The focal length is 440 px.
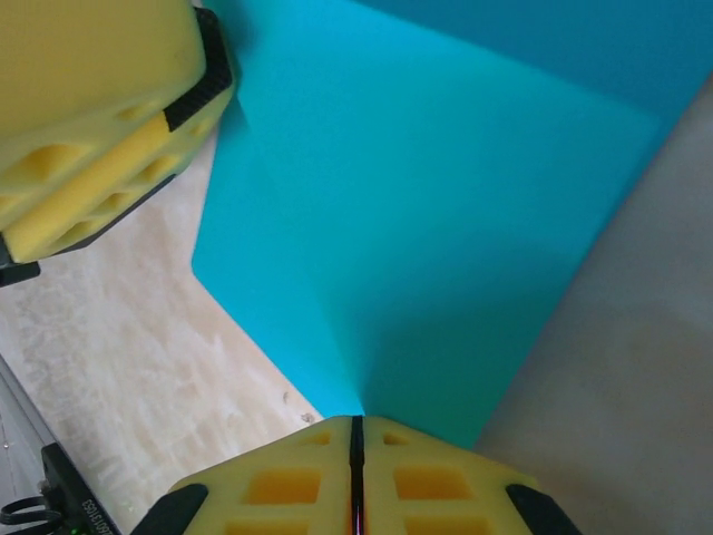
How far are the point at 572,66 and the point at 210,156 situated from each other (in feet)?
0.328

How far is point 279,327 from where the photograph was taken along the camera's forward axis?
0.118 meters

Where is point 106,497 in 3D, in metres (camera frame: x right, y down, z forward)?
(-0.160, 0.144, 0.277)

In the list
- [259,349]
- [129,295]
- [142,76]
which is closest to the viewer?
[142,76]

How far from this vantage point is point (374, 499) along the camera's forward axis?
0.061 metres

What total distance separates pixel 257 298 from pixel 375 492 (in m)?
0.070

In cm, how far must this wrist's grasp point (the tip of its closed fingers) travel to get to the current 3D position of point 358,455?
1.4

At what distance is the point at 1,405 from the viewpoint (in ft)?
1.539

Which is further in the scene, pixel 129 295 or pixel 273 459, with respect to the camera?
pixel 129 295

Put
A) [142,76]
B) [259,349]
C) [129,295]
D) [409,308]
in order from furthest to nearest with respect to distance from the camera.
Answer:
[129,295] > [259,349] > [409,308] > [142,76]

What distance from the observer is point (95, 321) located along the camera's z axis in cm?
22.7

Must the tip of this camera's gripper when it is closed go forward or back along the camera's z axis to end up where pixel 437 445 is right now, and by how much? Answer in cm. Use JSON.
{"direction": "back", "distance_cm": 1.8}

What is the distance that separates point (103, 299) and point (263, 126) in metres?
0.162

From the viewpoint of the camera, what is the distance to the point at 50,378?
31.6 cm

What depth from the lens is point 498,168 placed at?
0.072 metres

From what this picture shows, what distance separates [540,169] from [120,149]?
2.99 inches

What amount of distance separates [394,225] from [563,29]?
0.041 m

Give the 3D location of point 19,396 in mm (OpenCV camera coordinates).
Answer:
(-315, 116, 405)

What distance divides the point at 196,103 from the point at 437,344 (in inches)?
2.58

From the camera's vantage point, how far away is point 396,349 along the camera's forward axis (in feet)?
0.300

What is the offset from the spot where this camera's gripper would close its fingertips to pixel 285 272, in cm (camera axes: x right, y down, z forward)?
(-1.8, -3.5, 1.5)

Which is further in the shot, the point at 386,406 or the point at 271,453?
the point at 386,406

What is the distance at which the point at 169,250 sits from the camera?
0.158 m

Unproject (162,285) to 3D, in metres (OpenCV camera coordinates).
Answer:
(-0.075, 0.005, 0.167)

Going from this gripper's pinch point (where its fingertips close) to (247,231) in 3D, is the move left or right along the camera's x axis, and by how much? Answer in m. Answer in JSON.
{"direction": "left", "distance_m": 0.029}

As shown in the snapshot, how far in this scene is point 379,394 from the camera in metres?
0.097
